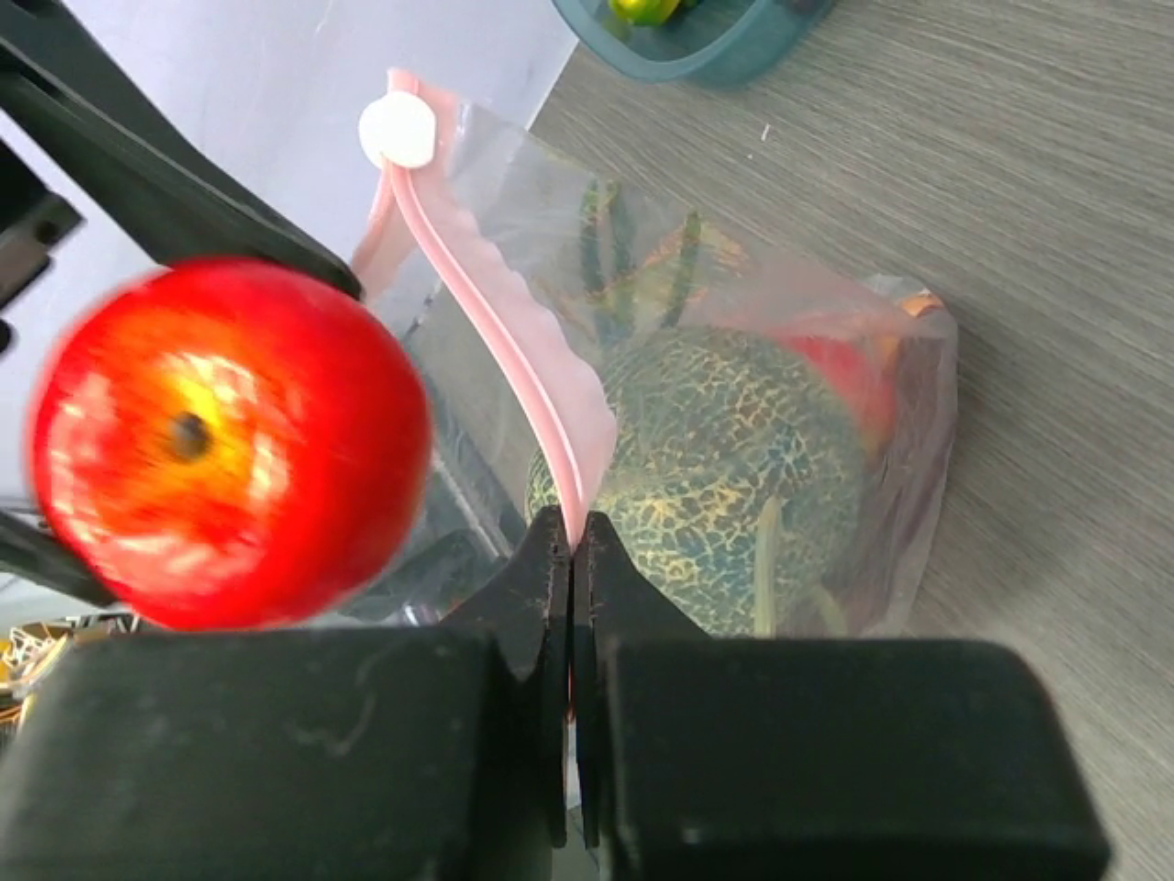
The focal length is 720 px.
<question>If I'm looking through this camera, how far away is the red apple near x=230, y=439?</question>
<answer>0.128 m</answer>
<question>How far away does the bag sit from the point where this was shot?</question>
<answer>0.221 m</answer>
<question>What's the grasp width for the red apple near x=230, y=439?</question>
<answer>0.072 m</answer>
